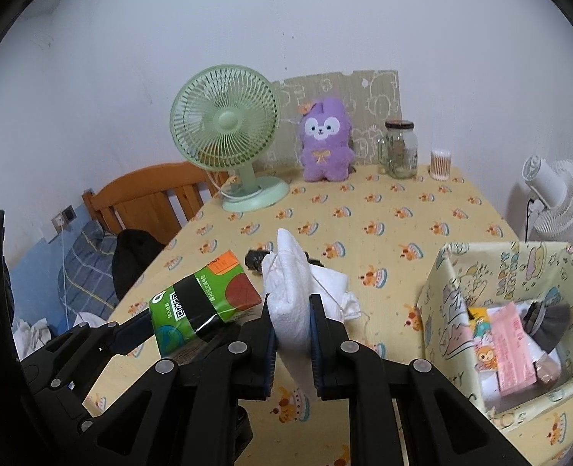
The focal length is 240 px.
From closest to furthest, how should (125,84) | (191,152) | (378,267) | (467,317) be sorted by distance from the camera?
(467,317) < (378,267) < (191,152) < (125,84)

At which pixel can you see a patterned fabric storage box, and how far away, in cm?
[447,285], 14.4 cm

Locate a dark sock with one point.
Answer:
(550, 320)

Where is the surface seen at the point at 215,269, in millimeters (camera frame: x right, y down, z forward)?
(-47, 23, 150)

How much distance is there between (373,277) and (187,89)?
1.457 ft

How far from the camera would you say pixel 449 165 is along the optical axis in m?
0.474

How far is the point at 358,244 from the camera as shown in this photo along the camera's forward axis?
1.173 feet

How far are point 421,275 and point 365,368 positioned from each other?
0.261 metres

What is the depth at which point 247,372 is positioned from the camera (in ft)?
0.227

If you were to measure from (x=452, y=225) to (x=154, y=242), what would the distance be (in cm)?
97.3

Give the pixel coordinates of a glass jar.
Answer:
(401, 149)

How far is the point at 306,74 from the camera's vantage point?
54.5 centimetres

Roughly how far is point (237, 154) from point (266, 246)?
7.57 inches

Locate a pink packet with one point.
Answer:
[514, 350]

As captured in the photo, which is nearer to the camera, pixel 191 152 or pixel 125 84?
pixel 191 152

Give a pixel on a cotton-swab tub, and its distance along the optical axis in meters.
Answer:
(441,164), 0.477 meters

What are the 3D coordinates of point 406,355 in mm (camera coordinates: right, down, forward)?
(121, 122, 193)

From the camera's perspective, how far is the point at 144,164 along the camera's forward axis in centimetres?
81.4

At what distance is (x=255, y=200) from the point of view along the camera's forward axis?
54.4 cm

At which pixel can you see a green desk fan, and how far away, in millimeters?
(227, 132), 401 millimeters

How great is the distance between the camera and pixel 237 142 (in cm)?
42.2

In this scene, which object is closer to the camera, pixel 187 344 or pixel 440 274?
pixel 187 344

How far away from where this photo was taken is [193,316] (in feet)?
0.411
